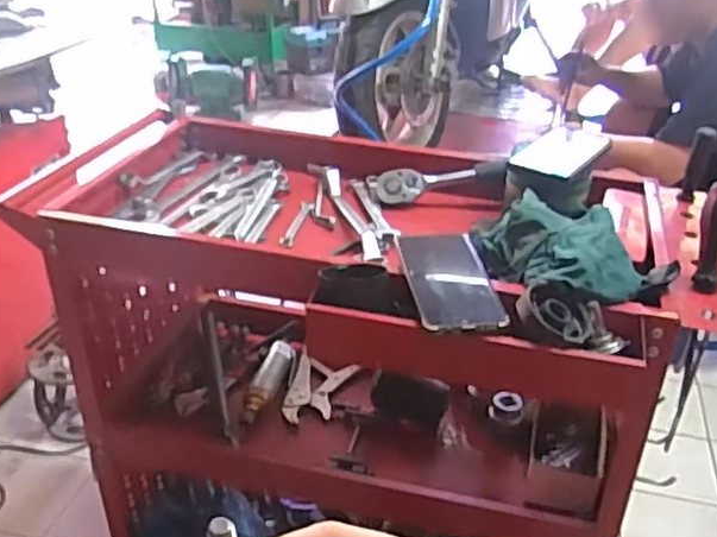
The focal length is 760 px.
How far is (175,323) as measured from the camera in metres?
1.144

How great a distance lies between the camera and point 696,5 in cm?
142.0

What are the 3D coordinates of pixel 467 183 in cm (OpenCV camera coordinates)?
(14.2, -10.5, 96.1)

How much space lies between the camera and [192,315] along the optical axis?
3.869 feet

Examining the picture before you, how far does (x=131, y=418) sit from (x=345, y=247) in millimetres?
395

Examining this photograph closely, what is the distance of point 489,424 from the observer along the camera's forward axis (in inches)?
40.05

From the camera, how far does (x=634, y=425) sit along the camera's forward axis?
0.750 metres

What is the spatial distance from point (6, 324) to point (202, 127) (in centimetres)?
74.2

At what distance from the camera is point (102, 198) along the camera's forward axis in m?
0.930

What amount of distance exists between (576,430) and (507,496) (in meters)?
0.140

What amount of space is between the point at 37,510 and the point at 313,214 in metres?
0.792

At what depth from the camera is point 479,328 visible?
64.2cm

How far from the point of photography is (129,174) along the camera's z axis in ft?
3.155

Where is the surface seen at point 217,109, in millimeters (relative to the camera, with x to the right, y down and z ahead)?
(-516, -579, 2887)

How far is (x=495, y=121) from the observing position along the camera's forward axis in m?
2.193

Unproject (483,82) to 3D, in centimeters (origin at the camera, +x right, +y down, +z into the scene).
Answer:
(40.4, -58.1, 242.1)
